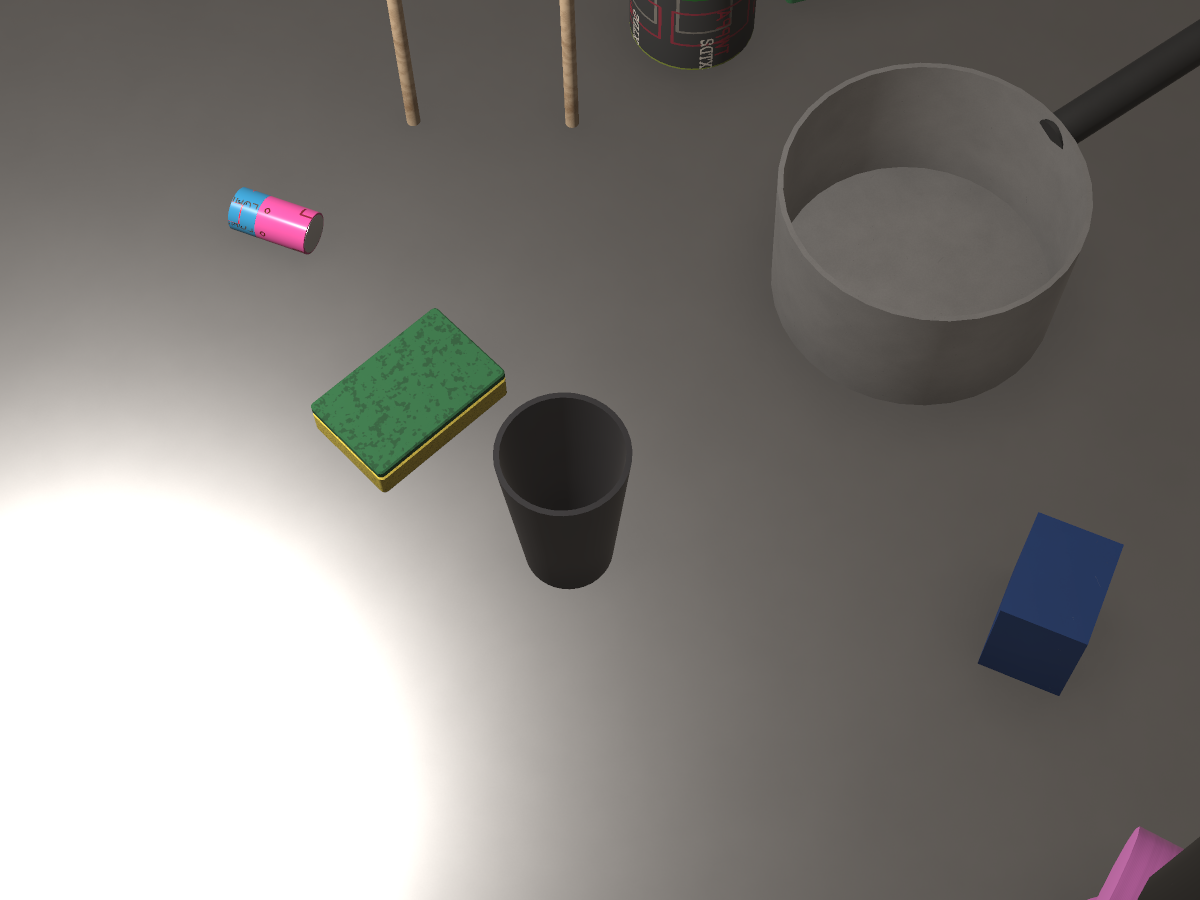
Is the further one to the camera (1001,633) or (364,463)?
(364,463)

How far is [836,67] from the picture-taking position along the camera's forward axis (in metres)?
1.206

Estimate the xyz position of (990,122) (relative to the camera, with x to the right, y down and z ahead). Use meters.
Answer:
(0.224, -0.188, 1.110)

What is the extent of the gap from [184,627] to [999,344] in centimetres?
46.4

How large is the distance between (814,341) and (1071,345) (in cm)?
15.3

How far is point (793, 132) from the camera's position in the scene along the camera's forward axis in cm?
106.6

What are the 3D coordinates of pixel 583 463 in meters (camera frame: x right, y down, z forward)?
(-0.009, 0.007, 1.019)

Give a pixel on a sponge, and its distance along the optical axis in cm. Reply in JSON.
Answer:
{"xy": [409, 399], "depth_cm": 107.1}

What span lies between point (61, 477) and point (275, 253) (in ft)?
0.602

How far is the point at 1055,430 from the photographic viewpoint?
1085 millimetres

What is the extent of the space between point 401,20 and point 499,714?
399mm

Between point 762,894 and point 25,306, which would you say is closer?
point 762,894

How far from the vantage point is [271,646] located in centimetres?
103.2

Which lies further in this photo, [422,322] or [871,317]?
[422,322]

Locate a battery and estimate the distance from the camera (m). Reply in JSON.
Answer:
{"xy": [275, 220], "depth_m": 1.129}

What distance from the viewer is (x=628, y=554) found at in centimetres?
105.4

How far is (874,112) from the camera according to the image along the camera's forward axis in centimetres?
111.5

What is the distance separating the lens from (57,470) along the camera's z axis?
108.3cm

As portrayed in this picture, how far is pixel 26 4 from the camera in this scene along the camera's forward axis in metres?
1.239
